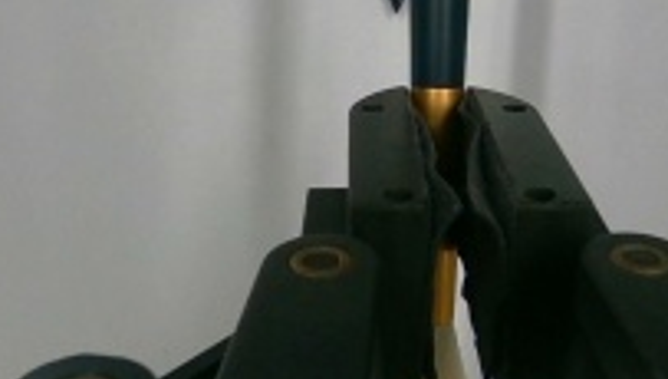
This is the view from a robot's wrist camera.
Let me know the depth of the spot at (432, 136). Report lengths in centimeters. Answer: Roughly 9.1 centimeters from the viewpoint.
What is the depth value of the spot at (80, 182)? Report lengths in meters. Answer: 0.167 meters, roughly.
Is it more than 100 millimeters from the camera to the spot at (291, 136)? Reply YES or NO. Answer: YES
